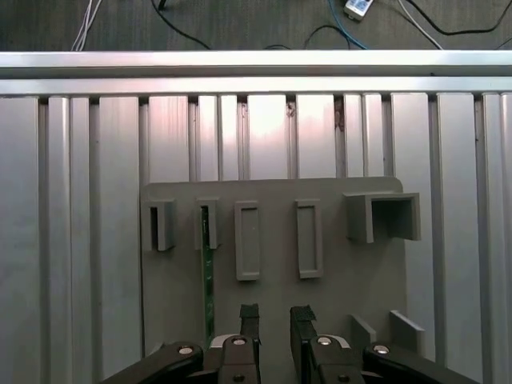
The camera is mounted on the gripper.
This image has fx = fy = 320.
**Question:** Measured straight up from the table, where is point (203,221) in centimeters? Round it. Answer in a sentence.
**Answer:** Its height is 3 cm.

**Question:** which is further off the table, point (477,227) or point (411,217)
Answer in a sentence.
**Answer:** It's point (411,217).

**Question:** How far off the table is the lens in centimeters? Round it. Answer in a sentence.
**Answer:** The camera is at 25 cm.

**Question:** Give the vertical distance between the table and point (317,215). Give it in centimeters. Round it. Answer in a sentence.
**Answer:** It's 2 cm up.

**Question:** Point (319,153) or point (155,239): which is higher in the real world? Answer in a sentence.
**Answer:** It's point (155,239).

